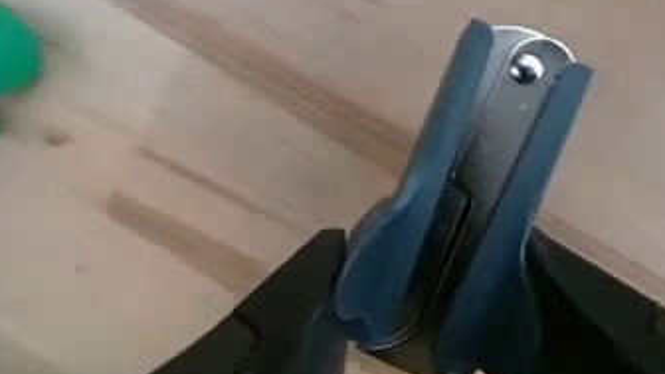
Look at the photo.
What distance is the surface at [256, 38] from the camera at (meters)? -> About 0.129 meters.
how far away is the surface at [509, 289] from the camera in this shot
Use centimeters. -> It's roughly 9.4 centimeters from the lens.
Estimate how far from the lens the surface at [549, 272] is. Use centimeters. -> It's 8.5 centimeters away.
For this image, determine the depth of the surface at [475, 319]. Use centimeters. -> The depth is 9.5 centimeters.
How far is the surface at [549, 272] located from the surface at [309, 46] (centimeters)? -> 6.7 centimeters
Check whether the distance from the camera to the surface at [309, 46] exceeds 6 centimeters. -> Yes.
